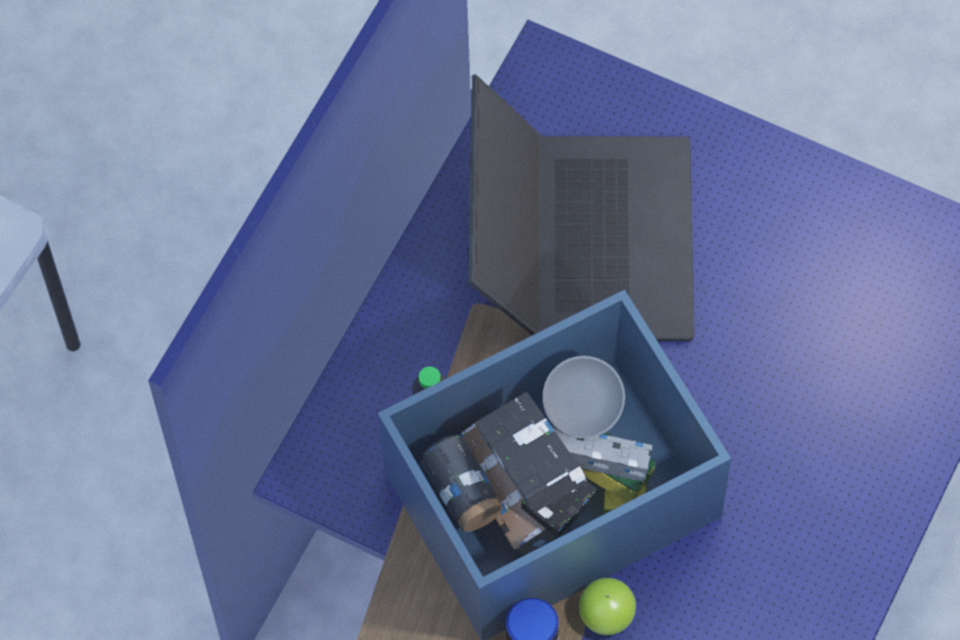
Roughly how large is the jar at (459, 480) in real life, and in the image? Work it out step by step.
Actual size ≈ 13.7 cm
Edges: (437, 441), (485, 524)
Size in the image = √((485 − 437)² + (524 − 441)²) = 96 px
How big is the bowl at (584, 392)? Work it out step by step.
Actual size ≈ 11.6 cm
Edges: (584, 356), (584, 437)
Size in the image = 437 − 356 = 81 px
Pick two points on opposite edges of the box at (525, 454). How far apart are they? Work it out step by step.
Actual size ≈ 8.7 cm
Edges: (505, 469), (556, 434)
Size in the image = √((556 − 505)² + (469 − 434)²) = 62 px
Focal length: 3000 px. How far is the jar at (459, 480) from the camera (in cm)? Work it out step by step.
Depth = focal length × actual size / size in the image = 3000 × 13.7 / 96 = 428.1 cm
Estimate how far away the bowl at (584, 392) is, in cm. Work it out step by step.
Depth = focal length × actual size / size in the image = 3000 × 11.6 / 81 = 429.6 cm
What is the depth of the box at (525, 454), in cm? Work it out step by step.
Depth = focal length × actual size / size in the image = 3000 × 8.7 / 62 = 421.0 cm
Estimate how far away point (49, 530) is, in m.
5.39
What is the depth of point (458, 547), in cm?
414.0
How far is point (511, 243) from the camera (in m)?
4.48
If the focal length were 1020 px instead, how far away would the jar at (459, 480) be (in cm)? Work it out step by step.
Depth = focal length × actual size / size in the image = 1020 × 13.7 / 96 = 145.6 cm
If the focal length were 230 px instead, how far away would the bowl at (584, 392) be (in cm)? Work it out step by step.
Depth = focal length × actual size / size in the image = 230 × 11.6 / 81 = 32.9 cm
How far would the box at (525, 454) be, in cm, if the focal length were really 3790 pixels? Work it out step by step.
Depth = focal length × actual size / size in the image = 3790 × 8.7 / 62 = 531.8 cm
